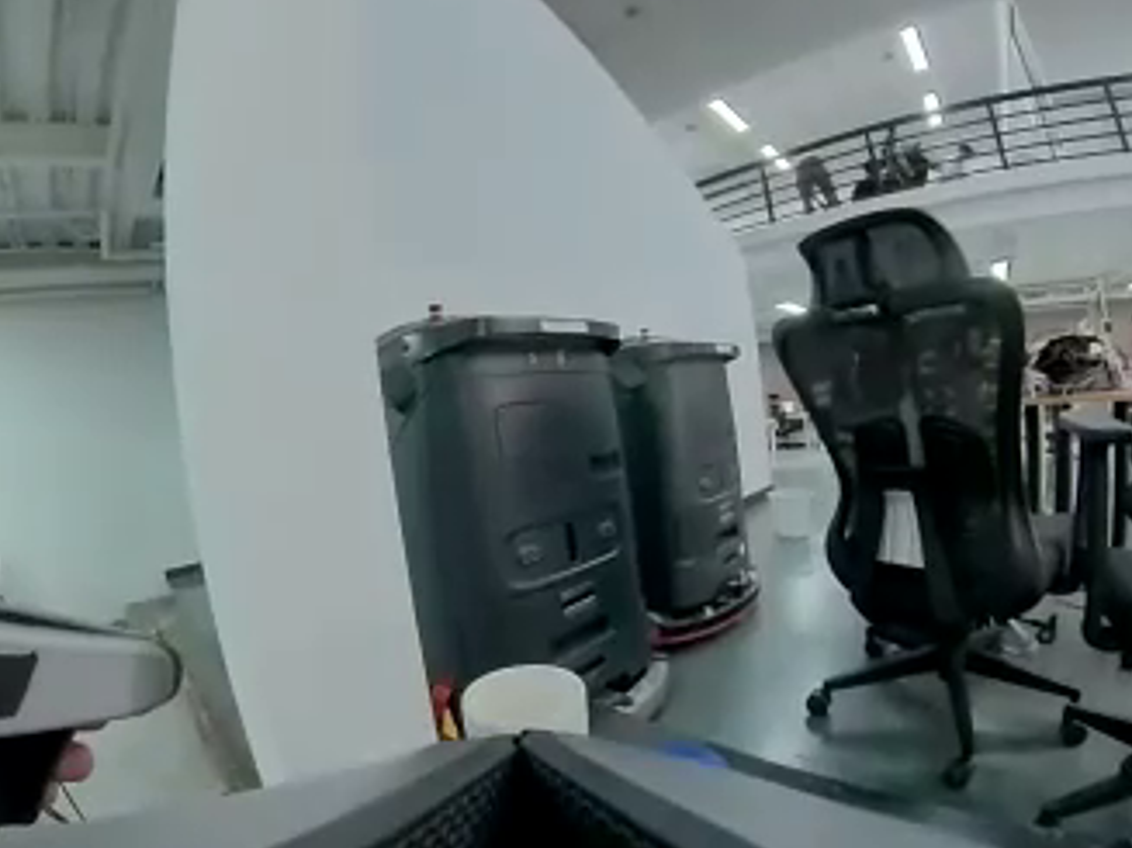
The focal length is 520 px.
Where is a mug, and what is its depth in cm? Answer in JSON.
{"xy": [527, 700], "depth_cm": 32.8}
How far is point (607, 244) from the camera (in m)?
2.318
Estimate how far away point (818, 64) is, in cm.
421.5
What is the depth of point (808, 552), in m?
2.540
